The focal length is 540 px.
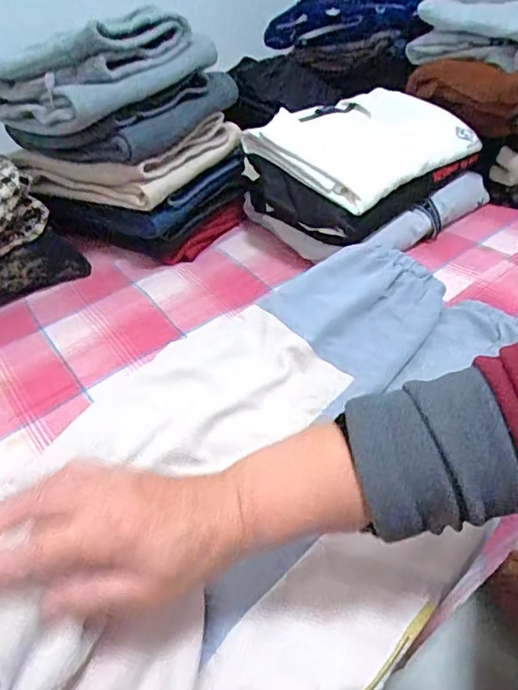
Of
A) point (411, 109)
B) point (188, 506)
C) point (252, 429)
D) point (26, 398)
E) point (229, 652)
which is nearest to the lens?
point (188, 506)

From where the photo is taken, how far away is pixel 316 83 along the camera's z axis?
111.4 centimetres

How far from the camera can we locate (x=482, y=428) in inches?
11.49

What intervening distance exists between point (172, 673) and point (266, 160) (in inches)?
26.57

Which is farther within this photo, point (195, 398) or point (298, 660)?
point (195, 398)

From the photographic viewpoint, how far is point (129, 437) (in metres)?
0.489

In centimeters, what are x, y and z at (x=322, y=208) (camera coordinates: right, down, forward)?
(8.6, -18.5, 73.2)

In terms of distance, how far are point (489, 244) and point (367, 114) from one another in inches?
11.81

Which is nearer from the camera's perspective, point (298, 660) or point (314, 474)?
point (314, 474)

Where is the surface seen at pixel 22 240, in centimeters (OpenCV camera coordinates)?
(-32.9, -14.5, 76.8)

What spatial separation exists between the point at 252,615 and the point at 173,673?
0.064 meters

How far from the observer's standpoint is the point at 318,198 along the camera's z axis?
2.418 ft

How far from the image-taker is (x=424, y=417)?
0.304 metres

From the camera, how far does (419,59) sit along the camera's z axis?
0.903 metres

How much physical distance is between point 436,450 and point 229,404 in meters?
0.245

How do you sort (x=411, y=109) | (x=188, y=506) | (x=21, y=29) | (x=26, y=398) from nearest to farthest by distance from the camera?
(x=188, y=506) < (x=26, y=398) < (x=411, y=109) < (x=21, y=29)

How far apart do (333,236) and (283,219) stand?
8.7 centimetres

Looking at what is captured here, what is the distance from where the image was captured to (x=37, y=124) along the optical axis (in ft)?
2.535

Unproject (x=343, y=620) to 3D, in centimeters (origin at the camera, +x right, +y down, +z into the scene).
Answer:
(6.2, 20.2, 39.5)

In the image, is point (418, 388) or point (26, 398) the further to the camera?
point (26, 398)

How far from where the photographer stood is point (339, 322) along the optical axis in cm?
56.7

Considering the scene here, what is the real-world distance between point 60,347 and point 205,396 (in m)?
0.291

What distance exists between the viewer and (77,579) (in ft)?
0.961
